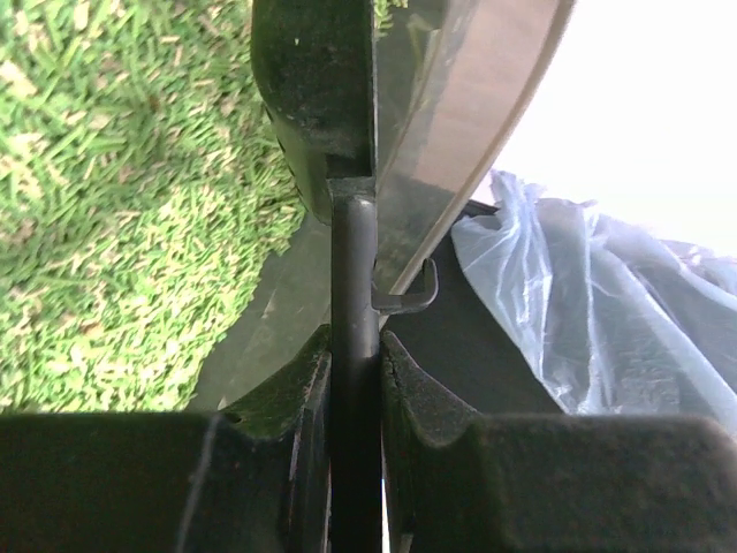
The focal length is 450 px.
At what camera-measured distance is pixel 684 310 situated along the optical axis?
0.22 m

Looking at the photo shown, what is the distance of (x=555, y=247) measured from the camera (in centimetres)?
23.2

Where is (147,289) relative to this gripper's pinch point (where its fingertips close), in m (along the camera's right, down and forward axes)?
(-0.075, -0.015, 0.014)

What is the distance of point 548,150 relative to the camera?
1.955 feet

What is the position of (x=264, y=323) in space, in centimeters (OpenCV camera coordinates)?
(-5.0, 2.2, 23.4)

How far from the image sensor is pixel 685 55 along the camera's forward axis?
51.9cm

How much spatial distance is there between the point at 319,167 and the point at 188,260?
0.08 metres

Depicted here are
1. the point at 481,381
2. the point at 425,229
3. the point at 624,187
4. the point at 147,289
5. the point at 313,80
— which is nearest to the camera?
the point at 313,80

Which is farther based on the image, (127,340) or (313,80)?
(127,340)

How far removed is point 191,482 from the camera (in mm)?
34

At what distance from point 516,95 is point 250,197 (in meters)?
0.11

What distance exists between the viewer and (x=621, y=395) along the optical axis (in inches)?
7.91

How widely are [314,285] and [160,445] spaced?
0.640ft

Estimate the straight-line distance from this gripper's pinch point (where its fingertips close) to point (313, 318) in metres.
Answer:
0.08

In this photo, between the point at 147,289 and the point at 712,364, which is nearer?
the point at 147,289

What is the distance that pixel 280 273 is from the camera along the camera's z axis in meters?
0.23

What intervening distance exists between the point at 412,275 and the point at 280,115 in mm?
97

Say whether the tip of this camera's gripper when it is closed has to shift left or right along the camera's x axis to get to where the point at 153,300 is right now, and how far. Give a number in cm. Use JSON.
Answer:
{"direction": "left", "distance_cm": 7.6}

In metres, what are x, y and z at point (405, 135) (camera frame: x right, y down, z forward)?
(0.018, -0.058, 0.181)

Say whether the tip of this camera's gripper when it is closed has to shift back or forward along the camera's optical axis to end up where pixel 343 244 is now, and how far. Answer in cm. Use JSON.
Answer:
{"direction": "back", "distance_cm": 2.4}

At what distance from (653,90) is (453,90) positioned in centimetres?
51.7

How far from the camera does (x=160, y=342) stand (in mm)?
181

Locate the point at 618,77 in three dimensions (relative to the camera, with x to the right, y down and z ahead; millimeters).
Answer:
(317, -247, 546)

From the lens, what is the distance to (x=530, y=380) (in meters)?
0.21

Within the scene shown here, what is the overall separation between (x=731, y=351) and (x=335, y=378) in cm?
19.6

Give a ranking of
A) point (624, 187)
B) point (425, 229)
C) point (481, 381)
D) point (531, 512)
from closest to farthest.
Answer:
point (531, 512)
point (425, 229)
point (481, 381)
point (624, 187)
